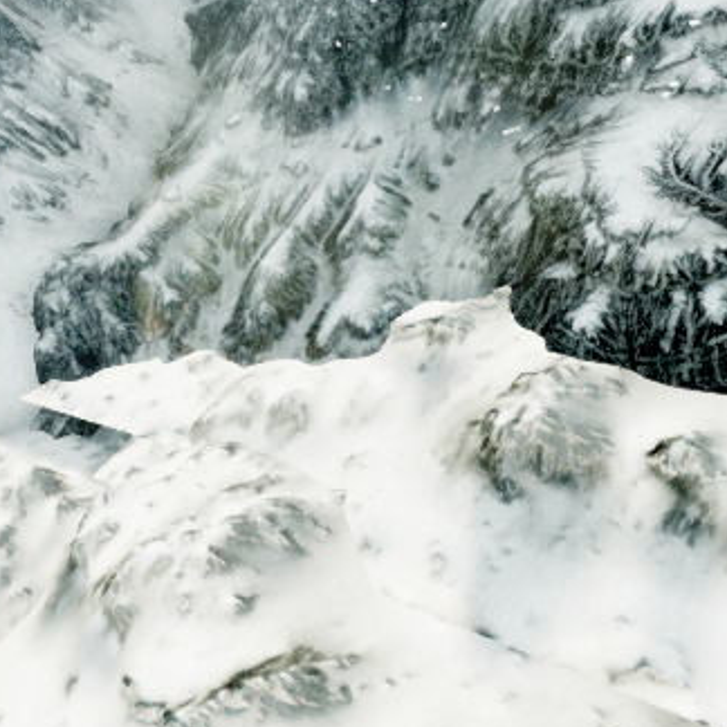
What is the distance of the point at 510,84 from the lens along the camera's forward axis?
32.5 feet

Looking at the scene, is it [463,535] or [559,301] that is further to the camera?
[559,301]

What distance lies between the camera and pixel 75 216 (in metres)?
14.1

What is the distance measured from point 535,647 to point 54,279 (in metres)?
10.2

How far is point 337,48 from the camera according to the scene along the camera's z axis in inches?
467

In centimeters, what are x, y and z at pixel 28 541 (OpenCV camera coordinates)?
(-433, 228, 897)

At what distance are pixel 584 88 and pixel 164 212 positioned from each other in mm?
7194

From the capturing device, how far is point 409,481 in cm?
762

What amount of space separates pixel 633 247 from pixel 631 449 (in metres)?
1.98

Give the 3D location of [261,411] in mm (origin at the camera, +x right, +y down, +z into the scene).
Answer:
(-1340, 601, 9184)

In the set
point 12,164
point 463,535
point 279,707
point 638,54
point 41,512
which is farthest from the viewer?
point 12,164

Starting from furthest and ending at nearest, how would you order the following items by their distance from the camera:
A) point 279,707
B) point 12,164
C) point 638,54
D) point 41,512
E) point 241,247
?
point 12,164 > point 241,247 > point 41,512 > point 638,54 > point 279,707

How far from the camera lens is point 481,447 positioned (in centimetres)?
725

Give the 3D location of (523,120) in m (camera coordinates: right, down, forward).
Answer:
(2.09, -3.25, 9.61)

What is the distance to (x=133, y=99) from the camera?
15542 millimetres

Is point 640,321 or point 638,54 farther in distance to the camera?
point 638,54

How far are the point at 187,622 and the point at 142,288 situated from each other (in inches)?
259

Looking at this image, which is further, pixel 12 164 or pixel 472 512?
pixel 12 164

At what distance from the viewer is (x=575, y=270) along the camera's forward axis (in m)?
7.69

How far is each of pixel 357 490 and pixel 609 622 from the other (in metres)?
2.81

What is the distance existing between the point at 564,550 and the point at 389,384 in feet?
9.62

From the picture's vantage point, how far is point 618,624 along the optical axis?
5.90m

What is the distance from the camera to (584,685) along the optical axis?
5.73m
